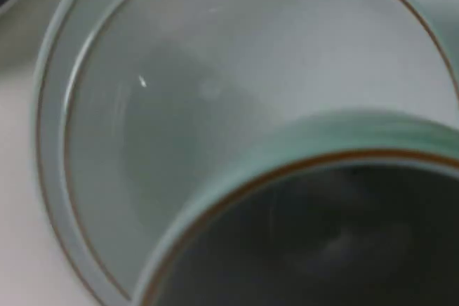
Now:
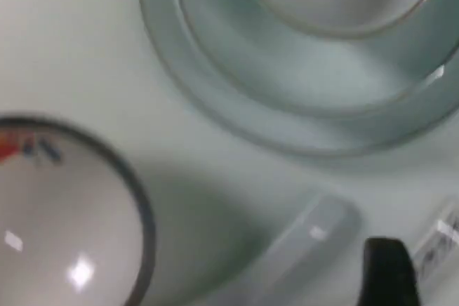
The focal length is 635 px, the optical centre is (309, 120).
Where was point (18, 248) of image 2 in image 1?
out of view
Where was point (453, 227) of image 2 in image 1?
out of view
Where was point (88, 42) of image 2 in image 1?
out of view
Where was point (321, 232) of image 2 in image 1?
out of view
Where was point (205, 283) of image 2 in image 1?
out of view
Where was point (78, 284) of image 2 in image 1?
out of view
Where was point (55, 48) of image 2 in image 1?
out of view
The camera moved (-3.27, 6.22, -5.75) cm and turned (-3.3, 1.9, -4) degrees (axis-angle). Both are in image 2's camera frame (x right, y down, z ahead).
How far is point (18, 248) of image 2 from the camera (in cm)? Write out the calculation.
Match in image 1: out of view, so can't triangulate
Estimated depth ≈ 29.9 cm
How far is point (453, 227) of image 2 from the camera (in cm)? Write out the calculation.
Match in image 1: out of view, so can't triangulate
Estimated depth ≈ 30.4 cm
